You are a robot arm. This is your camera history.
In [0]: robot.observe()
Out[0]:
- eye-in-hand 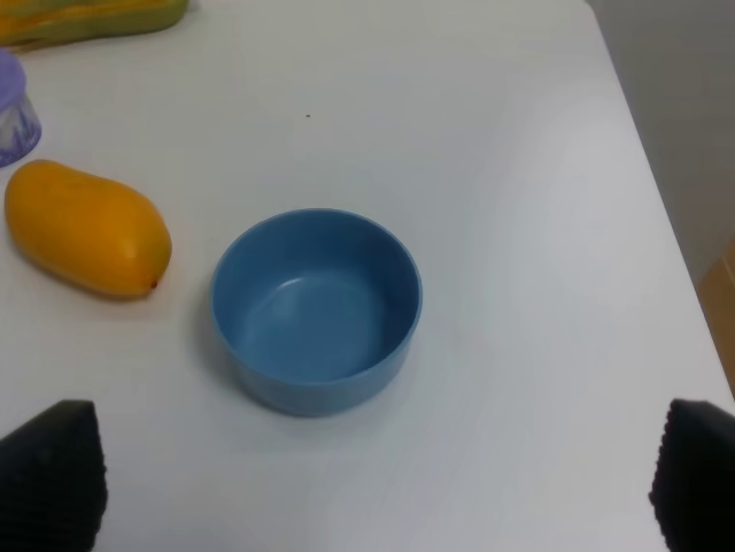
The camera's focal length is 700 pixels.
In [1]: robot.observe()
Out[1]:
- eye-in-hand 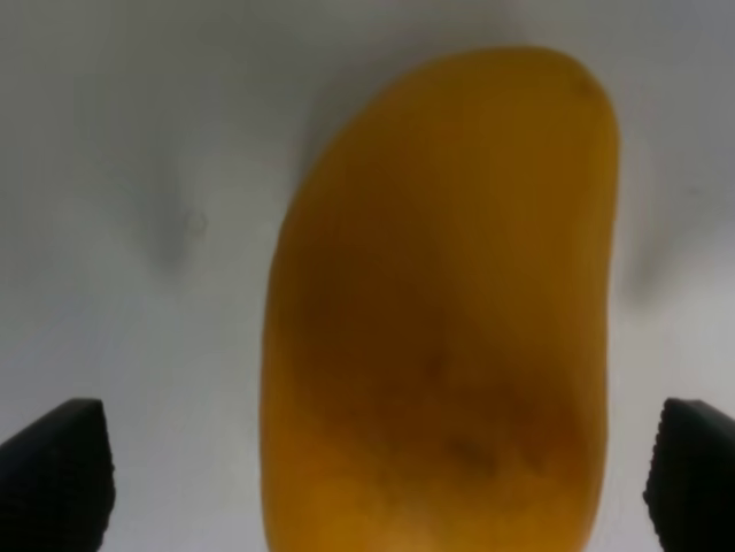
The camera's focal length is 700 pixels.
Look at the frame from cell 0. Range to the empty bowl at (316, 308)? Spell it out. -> Four hundred thirty-one millimetres.
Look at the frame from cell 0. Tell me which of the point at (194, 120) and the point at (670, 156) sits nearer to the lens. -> The point at (194, 120).
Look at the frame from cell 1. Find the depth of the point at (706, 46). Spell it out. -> One hundred forty-nine millimetres.
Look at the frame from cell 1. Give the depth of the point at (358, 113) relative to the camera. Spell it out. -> One hundred forty-five millimetres.
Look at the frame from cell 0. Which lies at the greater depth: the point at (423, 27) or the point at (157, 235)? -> The point at (423, 27).
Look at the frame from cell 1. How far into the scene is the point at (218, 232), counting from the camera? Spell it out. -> One hundred fifty-nine millimetres.
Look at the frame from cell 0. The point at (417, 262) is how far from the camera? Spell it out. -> Four hundred sixty-seven millimetres.
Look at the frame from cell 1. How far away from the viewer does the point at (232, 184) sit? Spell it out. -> One hundred fifty-seven millimetres.
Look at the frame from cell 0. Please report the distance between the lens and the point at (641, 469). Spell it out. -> Three hundred eighty-eight millimetres.
